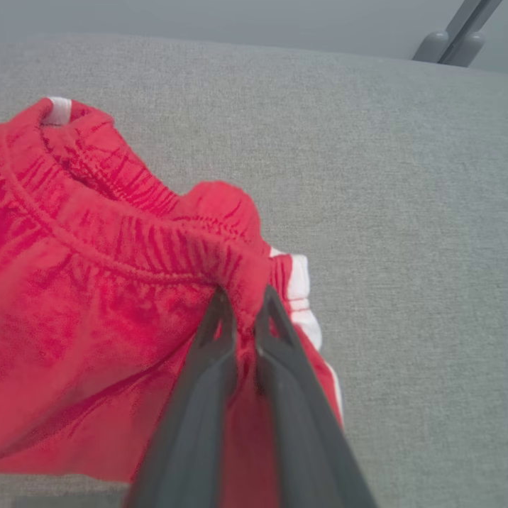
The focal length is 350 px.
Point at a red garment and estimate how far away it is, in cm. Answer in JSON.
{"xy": [13, 272], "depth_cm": 13.4}
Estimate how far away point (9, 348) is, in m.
0.13
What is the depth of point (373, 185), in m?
0.23
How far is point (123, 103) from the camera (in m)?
0.23
